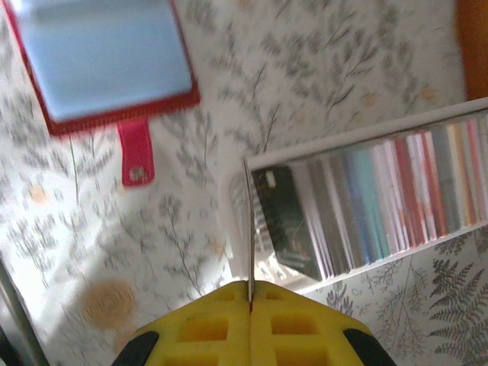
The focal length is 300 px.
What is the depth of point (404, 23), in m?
0.260
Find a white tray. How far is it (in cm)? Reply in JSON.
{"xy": [343, 149], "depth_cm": 20.4}
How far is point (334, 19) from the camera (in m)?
0.244
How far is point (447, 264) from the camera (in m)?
0.303
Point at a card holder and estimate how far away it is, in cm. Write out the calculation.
Position in the image: (100, 53)
Edge pixels: (39, 102), (189, 59)
Span in the image = sqrt((189 - 39)^2 + (102 - 59)^2) = 156 px
Actual span ≈ 10.3 cm
Distance = focal length * actual span / span in the image = 300 * 10.3 / 156 = 19.8 cm
